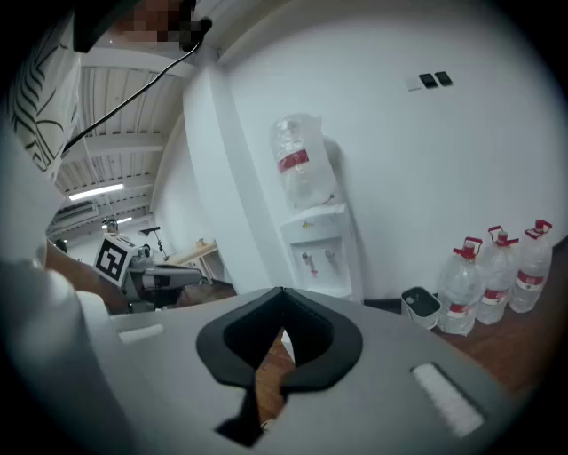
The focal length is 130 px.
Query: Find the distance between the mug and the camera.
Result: I don't see a mug.
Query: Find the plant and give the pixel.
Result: I'd need a view that shows the plant, and this one doesn't.
Query: The spot at pixel (396, 215) — depth?
Result: The spot at pixel (396, 215) sits about 602 mm away.
Query: dist the spot at pixel (314, 118) to the spot at pixel (378, 212)?
Result: About 577 mm, straight-line.
Query: What's the depth of the dispenser in this frame?
Result: The dispenser sits about 593 mm away.
